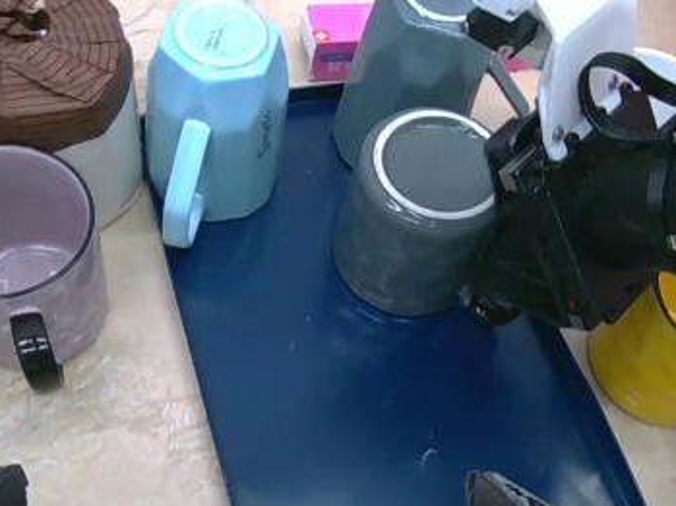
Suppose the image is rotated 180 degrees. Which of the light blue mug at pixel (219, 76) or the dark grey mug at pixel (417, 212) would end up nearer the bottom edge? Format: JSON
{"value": "the light blue mug"}

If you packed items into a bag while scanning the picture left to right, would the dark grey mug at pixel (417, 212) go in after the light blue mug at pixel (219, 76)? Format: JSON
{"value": "yes"}

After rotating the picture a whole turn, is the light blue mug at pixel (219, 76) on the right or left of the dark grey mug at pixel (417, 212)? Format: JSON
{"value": "left"}

